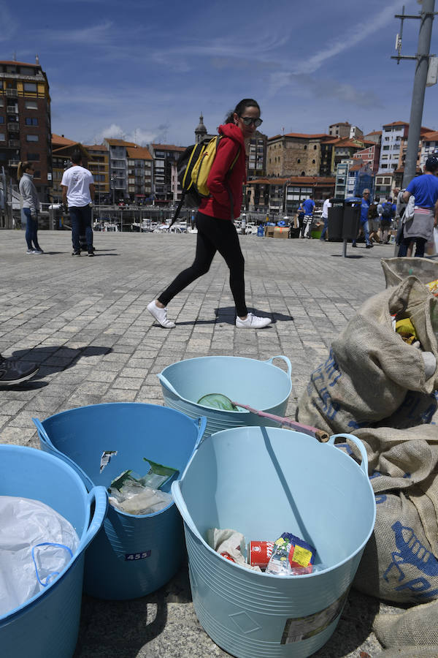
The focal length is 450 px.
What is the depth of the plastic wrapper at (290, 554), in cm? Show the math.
Edges: (270, 556), (314, 556)
True size ≈ 16.4 cm
Apparent size = 314 - 270 = 44 px
Distance = focal length * true size / apparent size = 450 * 16.4 / 44 = 167.7 cm
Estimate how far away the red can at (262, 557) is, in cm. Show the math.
Edges: (264, 541), (264, 570)
True size ≈ 11.0 cm
Apparent size = 570 - 541 = 29 px
Distance = focal length * true size / apparent size = 450 * 11.0 / 29 = 170.7 cm
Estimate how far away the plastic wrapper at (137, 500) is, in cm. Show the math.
Edges: (110, 489), (167, 506)
True size ≈ 22.3 cm
Apparent size = sqrt((167 - 110)^2 + (506 - 489)^2) = 59 px
Distance = focal length * true size / apparent size = 450 * 22.3 / 59 = 170.1 cm
